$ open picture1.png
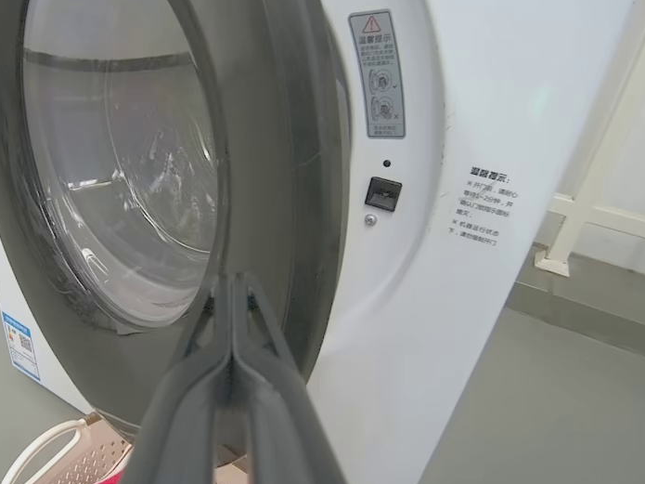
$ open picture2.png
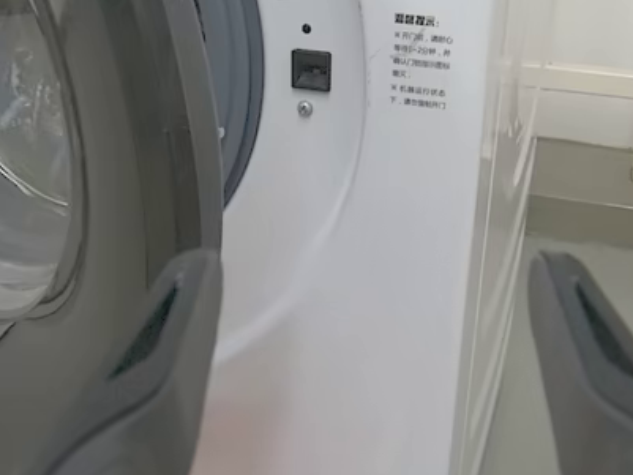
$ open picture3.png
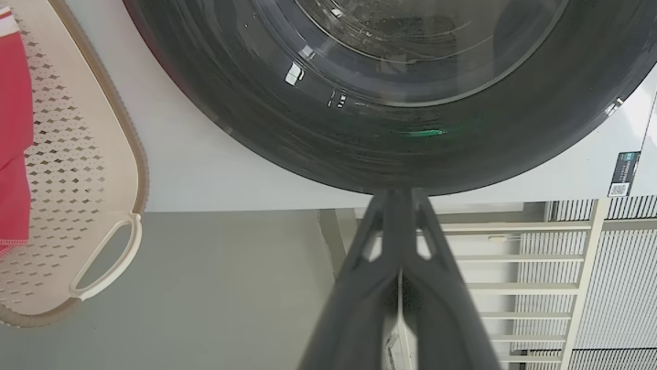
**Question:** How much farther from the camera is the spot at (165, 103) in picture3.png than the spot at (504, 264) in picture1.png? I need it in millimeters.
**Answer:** 203 millimetres.

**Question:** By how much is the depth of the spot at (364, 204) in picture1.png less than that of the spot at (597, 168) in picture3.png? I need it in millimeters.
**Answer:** 121 millimetres.

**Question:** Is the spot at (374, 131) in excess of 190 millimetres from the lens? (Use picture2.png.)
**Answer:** Yep.

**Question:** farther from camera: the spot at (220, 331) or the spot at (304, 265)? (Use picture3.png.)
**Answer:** The spot at (304, 265).

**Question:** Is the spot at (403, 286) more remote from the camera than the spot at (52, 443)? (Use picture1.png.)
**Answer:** Nope.

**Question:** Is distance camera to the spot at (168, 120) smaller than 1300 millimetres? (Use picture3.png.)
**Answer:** Yep.

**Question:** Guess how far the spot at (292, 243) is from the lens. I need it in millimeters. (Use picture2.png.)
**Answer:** 482 millimetres.

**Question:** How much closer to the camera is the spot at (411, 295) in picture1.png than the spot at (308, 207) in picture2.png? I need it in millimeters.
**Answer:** 106 millimetres.

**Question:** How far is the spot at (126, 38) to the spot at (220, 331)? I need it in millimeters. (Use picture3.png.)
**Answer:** 734 millimetres.

